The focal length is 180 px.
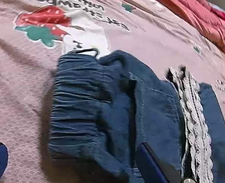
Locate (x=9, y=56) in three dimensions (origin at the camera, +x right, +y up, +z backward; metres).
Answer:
(-0.104, 0.038, -0.162)

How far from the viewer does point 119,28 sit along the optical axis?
0.350 m

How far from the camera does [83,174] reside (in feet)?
0.484

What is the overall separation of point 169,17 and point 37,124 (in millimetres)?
641

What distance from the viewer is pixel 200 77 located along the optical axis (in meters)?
0.464

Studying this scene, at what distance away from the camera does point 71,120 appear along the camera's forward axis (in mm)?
134

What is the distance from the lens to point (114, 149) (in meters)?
0.136

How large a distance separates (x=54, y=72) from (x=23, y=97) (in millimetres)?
48

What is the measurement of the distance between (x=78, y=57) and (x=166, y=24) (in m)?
0.478

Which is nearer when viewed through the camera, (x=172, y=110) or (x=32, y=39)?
(x=32, y=39)

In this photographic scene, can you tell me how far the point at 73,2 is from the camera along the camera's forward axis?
0.306m

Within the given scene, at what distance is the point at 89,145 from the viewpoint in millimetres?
126

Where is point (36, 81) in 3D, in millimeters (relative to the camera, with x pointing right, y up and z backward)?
(-75, 10, -168)

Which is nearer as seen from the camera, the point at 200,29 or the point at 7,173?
the point at 7,173

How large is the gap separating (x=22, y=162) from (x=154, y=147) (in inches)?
5.03

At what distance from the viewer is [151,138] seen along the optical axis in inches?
7.18

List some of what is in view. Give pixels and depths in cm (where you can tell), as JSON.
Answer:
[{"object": "white lace band", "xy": [194, 123]}, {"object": "folded blue denim pants", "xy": [130, 123], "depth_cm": 16.4}]

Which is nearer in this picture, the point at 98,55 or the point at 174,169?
the point at 174,169
